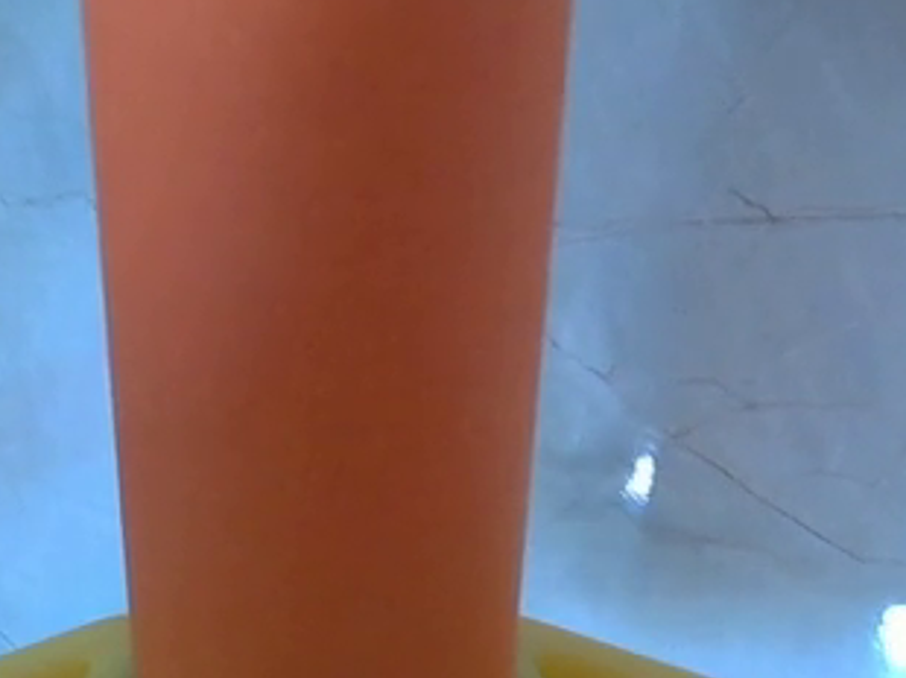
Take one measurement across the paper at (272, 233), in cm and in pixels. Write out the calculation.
Real span ≈ 2.4 cm
Opposite edges: (100, 233), (550, 233)
Span in the image = 550 - 100 = 450 px
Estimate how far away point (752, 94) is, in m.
0.162
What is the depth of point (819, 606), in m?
0.171
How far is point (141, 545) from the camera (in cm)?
6.7
